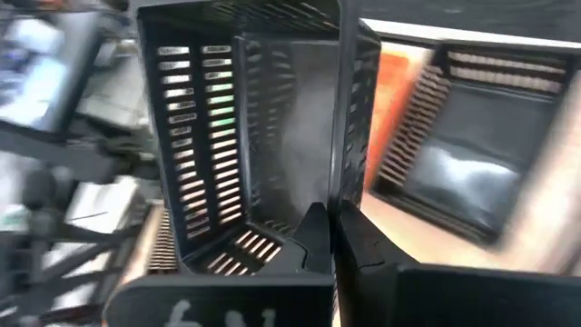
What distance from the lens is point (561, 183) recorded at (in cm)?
26.2

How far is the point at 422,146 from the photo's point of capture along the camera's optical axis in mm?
336

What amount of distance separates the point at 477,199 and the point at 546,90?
12.3cm

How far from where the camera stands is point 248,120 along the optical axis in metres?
0.187

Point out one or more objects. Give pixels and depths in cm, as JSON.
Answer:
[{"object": "black basket", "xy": [255, 146], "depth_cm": 19.0}]

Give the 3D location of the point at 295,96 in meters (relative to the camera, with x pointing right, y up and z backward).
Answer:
(0.001, 0.039, -0.168)

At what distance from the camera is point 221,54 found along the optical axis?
0.167m

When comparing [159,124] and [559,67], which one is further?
[559,67]

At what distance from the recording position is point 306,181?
0.587 feet

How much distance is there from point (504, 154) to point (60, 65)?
108.9 cm

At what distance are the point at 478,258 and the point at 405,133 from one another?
153 mm

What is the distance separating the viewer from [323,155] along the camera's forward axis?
0.169 metres

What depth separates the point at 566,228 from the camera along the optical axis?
0.256m

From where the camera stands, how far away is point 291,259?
63 mm

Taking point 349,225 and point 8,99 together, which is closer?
point 349,225

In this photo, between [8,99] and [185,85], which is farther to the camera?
[8,99]

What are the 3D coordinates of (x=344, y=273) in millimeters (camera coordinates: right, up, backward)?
(13, -29, -76)

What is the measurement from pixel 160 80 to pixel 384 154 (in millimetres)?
282
